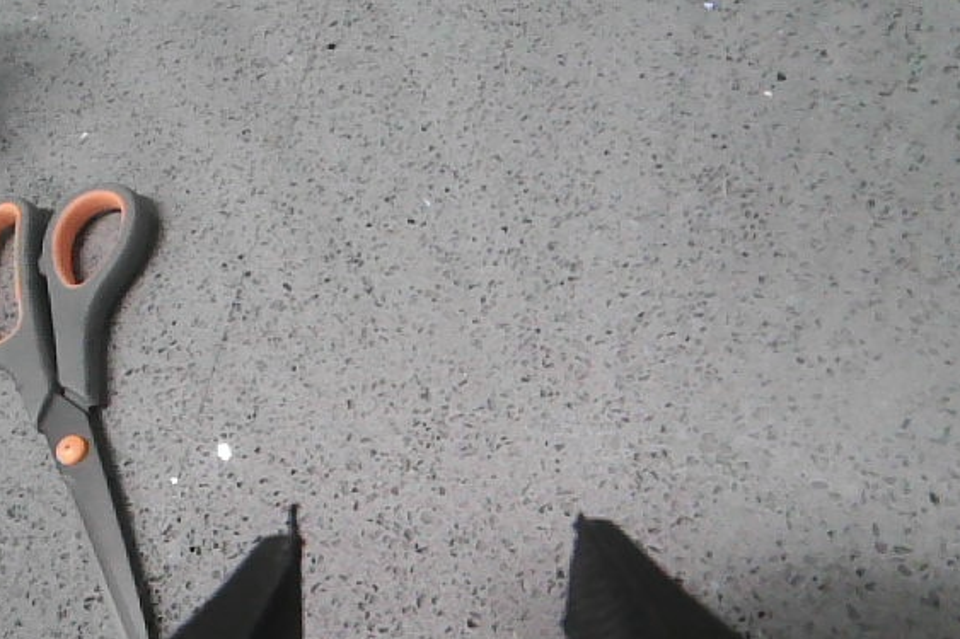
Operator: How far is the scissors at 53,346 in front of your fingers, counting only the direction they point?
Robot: Approx. 18.3 cm
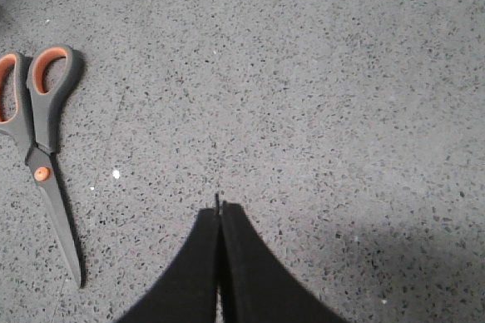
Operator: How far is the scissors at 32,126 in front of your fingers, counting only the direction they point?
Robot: Approx. 18.1 cm
